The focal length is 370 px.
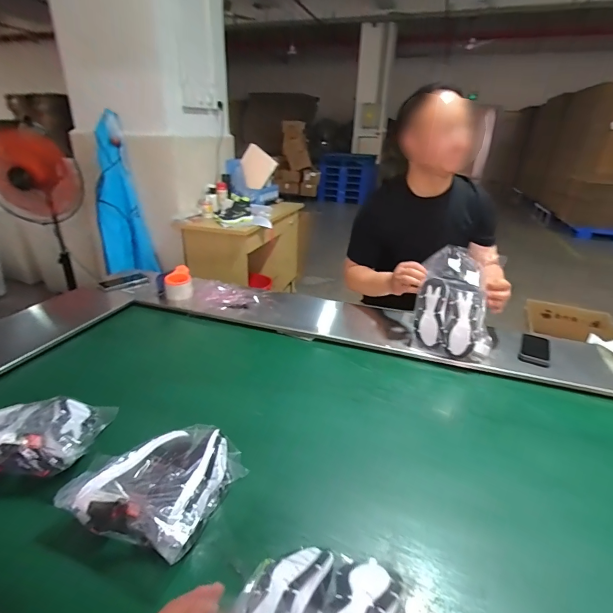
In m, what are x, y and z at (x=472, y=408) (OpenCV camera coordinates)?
(0.364, 0.224, 0.807)

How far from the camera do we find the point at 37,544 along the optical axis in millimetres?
564

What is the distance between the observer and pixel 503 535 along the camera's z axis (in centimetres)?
69.4

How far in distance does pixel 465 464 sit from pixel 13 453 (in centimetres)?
81.8

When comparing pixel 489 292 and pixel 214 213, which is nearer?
pixel 489 292

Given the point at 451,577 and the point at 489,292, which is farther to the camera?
the point at 489,292

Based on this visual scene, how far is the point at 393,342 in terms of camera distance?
1033 millimetres

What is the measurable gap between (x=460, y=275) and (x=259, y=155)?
1.884 meters

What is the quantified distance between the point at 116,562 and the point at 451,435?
2.130 ft

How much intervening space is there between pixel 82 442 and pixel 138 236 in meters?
1.971

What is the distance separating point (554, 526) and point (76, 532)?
2.633ft

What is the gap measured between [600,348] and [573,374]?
18.7 centimetres

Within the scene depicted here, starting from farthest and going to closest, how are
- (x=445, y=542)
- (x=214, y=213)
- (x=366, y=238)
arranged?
(x=214, y=213) > (x=366, y=238) > (x=445, y=542)

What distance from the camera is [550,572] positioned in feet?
2.132

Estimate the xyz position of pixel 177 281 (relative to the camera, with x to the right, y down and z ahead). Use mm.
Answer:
(-434, -85, 1239)

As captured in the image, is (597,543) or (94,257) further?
(94,257)

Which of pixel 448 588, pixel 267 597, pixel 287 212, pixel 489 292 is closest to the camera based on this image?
pixel 267 597

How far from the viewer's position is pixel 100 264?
229.7cm

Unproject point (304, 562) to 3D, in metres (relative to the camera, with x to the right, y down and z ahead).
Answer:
(-0.003, 0.321, 0.461)

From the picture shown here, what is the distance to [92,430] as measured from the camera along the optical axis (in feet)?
2.279

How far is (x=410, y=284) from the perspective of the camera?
1.025 meters

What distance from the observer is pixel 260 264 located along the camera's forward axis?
7.944ft

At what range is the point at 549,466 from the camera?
2.334ft
